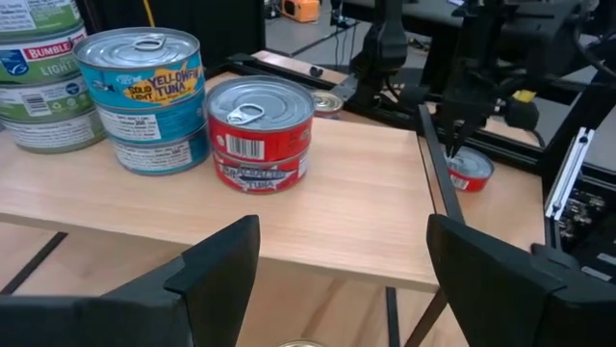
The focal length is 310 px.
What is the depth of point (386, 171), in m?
0.298
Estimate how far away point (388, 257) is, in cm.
22.2
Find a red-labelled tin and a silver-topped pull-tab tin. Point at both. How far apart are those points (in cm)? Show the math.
Red-labelled tin: pixel (255, 177), depth ≈ 24.5 cm
Silver-topped pull-tab tin: pixel (248, 112), depth ≈ 23.7 cm
Gap in the image plane ≈ 5.0 cm
Depth gap = 24.5 - 23.7 = 0.8 cm
Distance = √(gap in the image plane² + depth gap²) = √(5.0² + 0.8²) = 5.1 cm
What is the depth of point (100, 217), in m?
0.227
